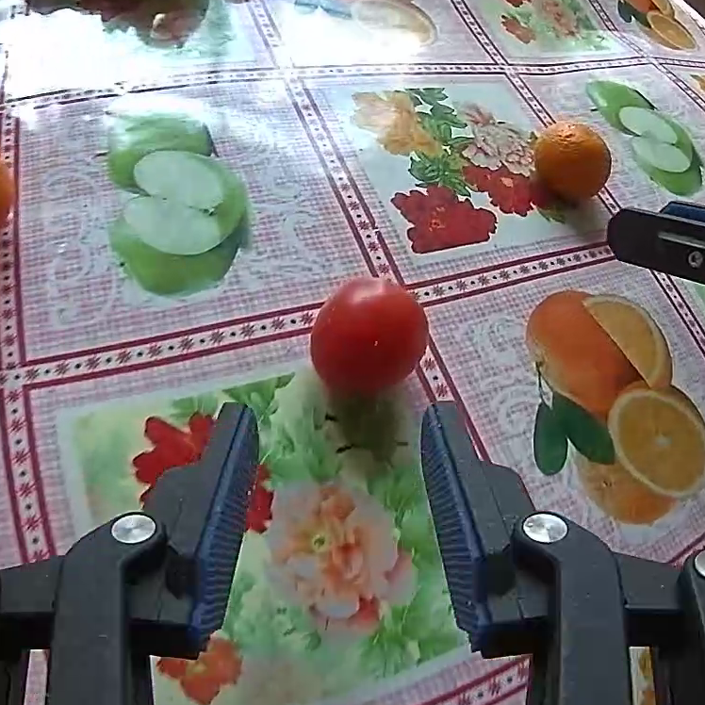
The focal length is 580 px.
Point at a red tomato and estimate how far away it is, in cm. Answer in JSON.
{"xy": [368, 336], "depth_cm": 15.1}
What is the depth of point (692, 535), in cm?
15.5
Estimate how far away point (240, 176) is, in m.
0.21
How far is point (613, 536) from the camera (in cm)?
15.2
